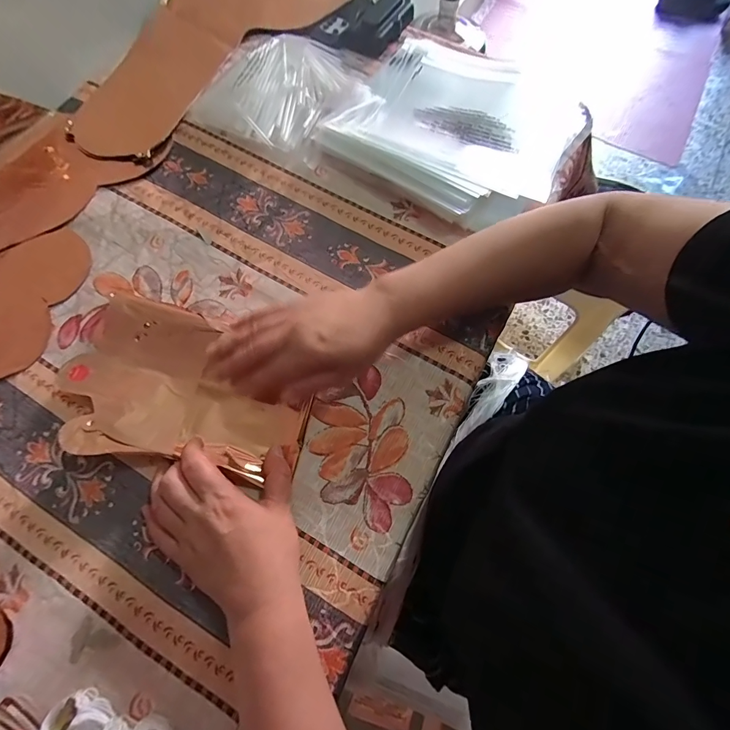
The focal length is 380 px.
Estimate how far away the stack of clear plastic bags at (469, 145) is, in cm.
44.8
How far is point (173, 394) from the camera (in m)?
0.318
